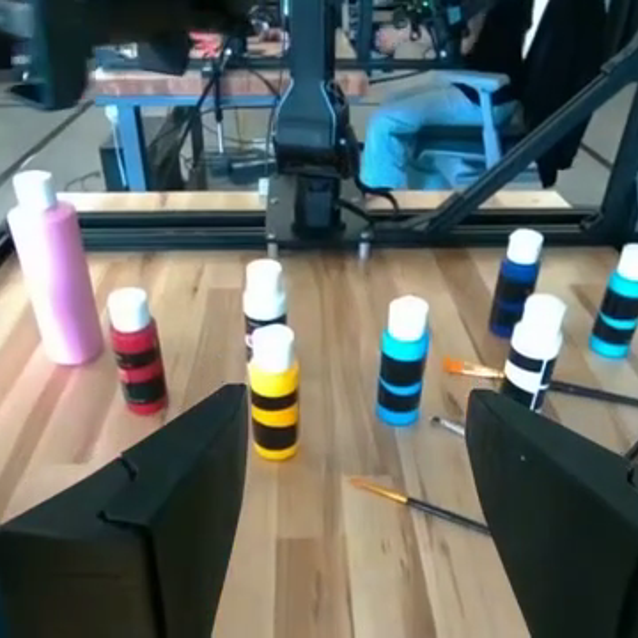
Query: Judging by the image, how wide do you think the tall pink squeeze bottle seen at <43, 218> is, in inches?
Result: It measures about 1.8 inches.
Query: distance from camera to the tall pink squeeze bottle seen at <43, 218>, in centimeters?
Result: Maybe 42.9 centimeters.
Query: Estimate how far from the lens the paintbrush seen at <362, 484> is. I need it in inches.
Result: 15.4 inches or so.
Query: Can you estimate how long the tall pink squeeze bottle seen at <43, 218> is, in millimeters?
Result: Somewhere around 165 millimeters.
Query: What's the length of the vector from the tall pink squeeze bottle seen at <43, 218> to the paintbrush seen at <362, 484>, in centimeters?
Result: About 30.5 centimeters.
